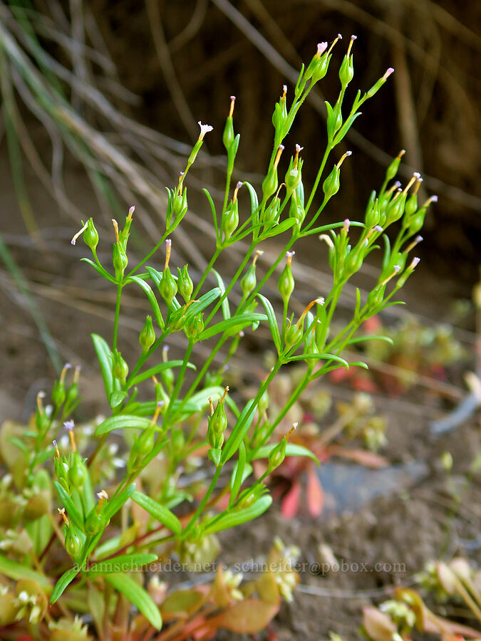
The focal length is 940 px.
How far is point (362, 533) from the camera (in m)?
0.229
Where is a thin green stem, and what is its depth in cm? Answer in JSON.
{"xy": [117, 315], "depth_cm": 14.6}
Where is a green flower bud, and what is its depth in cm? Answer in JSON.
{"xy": [217, 423], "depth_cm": 14.0}
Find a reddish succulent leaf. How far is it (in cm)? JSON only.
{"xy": [246, 617], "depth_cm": 17.4}
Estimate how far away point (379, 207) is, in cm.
14.5
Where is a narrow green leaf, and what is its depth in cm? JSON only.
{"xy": [121, 564], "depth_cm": 15.1}
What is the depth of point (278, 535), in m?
0.226
